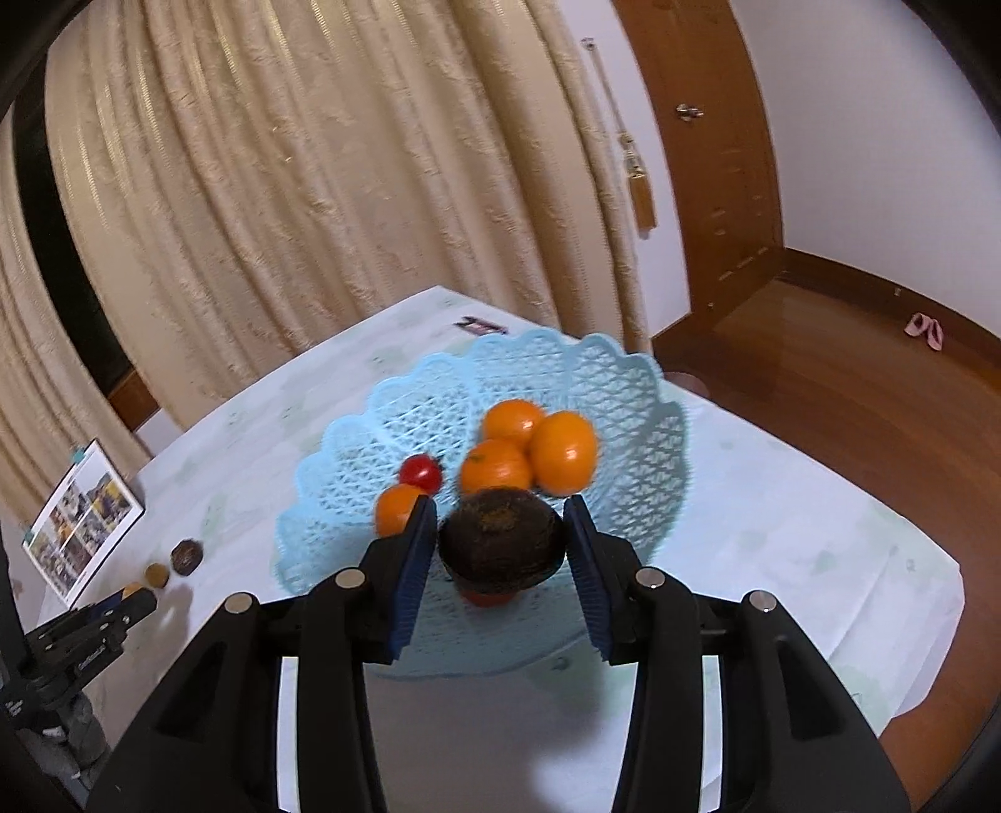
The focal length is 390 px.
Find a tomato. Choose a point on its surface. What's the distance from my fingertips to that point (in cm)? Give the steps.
Where the fingertips would meet: pixel (499, 516), depth ≈ 12.9 cm
Tomato: pixel (422, 473), depth ≈ 22.4 cm
Ahead = object depth - fingertip depth = 22.4 - 12.9 = 9.5 cm
Right of the fingertips ≈ -4.5 cm
Down from the fingertips ≈ 0.1 cm
Distance = √(ahead² + right² + down²) = √(9.5² + (-4.5)² + 0.1²) = 10.5 cm
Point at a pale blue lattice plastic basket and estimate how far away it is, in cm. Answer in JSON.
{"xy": [429, 410], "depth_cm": 26.6}
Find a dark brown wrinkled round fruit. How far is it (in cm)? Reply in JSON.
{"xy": [502, 540], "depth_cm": 10.1}
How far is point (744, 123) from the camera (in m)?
1.140
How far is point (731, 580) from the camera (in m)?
0.135
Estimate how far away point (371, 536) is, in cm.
21.1
